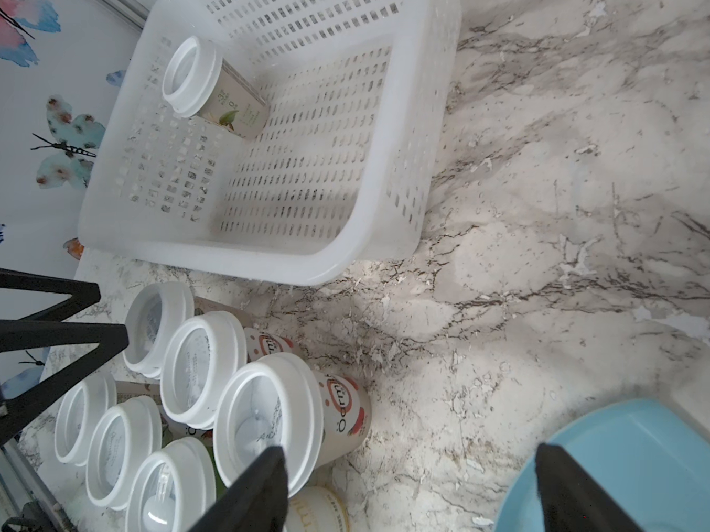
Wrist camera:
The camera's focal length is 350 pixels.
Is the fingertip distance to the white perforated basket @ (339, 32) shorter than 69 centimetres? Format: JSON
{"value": true}
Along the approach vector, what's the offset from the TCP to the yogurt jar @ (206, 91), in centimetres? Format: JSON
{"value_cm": 29.3}
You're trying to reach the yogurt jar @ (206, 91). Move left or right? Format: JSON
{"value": "left"}
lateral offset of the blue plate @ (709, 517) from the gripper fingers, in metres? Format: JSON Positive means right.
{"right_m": 0.127}
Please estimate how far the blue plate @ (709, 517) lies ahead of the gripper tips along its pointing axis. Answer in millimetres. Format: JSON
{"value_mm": 27}
